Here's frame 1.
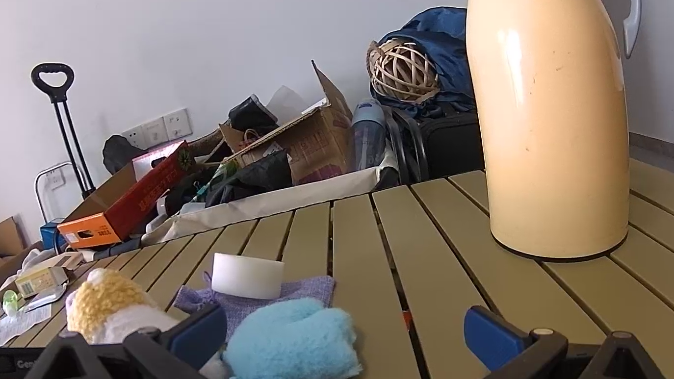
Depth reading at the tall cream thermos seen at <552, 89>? about 0.217 m
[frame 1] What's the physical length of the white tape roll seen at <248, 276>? about 0.059 m
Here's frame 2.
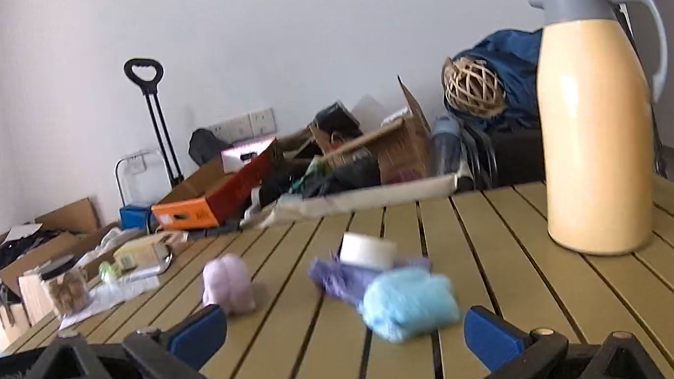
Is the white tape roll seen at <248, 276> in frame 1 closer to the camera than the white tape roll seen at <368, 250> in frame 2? yes
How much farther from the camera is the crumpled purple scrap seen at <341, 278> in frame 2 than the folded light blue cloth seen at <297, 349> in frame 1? 0.201 m
